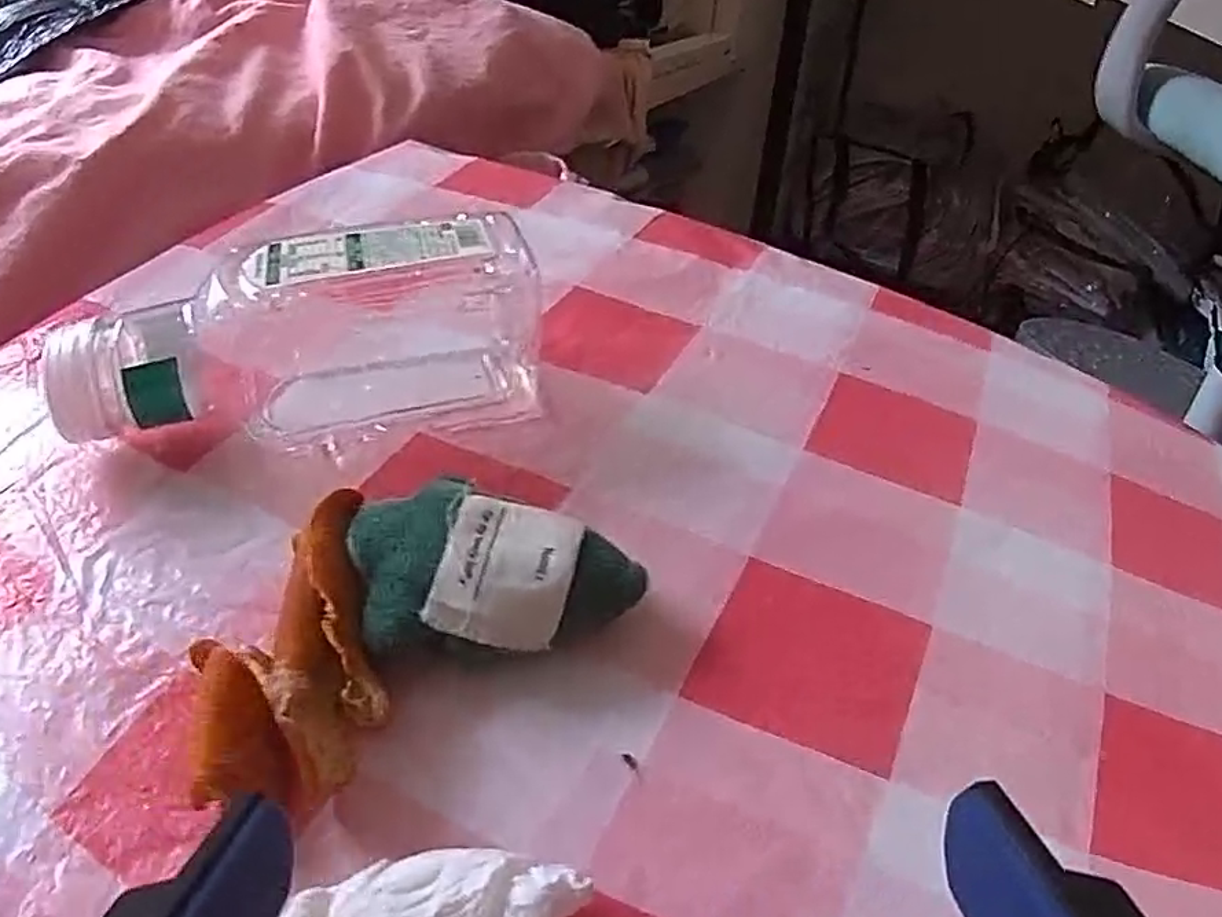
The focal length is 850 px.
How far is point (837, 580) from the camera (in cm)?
23.8
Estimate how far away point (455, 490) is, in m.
0.215
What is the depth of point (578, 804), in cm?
18.4
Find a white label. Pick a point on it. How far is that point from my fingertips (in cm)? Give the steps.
Where the fingertips would meet: pixel (623, 802), depth: about 12.9 cm
White label: pixel (498, 591), depth: about 19.5 cm
Ahead = object depth - fingertip depth = 19.5 - 12.9 = 6.6 cm
Right of the fingertips: about -2.9 cm
Down from the fingertips: about -3.1 cm
Total distance = sqrt(ahead^2 + right^2 + down^2) = sqrt(6.6^2 + (-2.9)^2 + (-3.1)^2) = 7.8 cm
